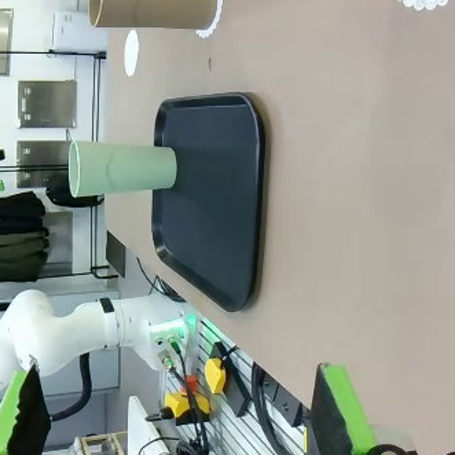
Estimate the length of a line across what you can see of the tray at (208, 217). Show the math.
Actual size ≈ 26.4 cm
Edges: (205, 294), (211, 97)
Size in pixels = sqrt((211 - 205)^2 + (294 - 97)^2) = 197 px
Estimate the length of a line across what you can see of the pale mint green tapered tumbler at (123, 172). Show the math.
Actual size ≈ 7.1 cm
Edges: (123, 145), (123, 191)
Size in pixels = 191 - 145 = 46 px
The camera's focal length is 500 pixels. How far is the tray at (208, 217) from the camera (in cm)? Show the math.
Distance = focal length * actual size / size in pixels = 500 * 26.4 / 197 = 67.0 cm
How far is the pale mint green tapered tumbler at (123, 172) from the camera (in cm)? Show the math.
Distance = focal length * actual size / size in pixels = 500 * 7.1 / 46 = 77.2 cm
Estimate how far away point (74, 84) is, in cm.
427.6
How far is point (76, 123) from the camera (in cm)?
435.6
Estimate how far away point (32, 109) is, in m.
4.19
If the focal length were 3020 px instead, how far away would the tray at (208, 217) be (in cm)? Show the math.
Distance = focal length * actual size / size in pixels = 3020 * 26.4 / 197 = 404.7 cm
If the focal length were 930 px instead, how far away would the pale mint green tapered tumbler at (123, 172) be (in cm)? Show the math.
Distance = focal length * actual size / size in pixels = 930 * 7.1 / 46 = 143.5 cm
